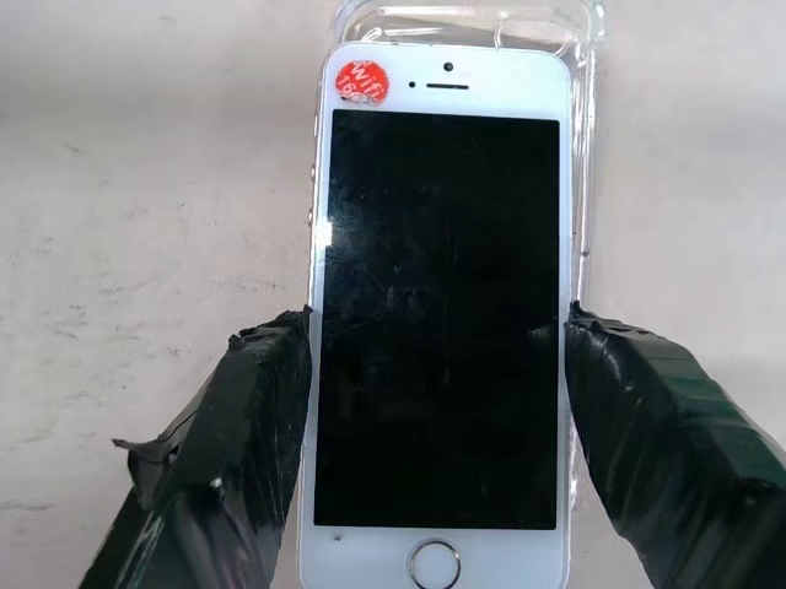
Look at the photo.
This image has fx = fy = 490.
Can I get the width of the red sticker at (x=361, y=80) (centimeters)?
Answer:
1.1cm
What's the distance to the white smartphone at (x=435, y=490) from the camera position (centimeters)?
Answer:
9.7cm
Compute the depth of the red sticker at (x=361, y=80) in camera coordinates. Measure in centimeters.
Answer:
10.5cm
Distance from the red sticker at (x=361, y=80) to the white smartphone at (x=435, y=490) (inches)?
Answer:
3.4in
